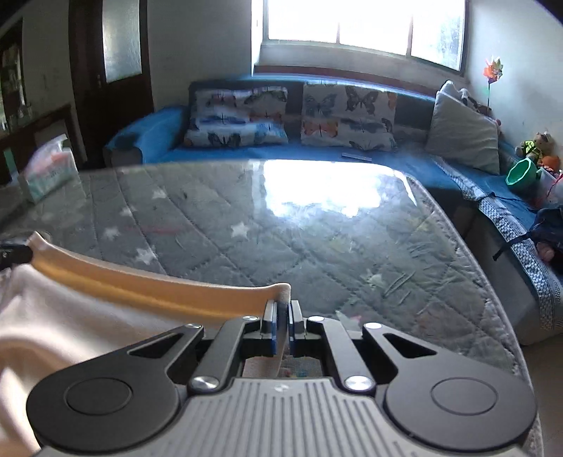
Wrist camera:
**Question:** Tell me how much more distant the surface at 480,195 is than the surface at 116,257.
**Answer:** 33.2 in

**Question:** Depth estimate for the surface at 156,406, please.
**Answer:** 1.8 in

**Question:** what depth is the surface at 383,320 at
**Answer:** 7.3 in

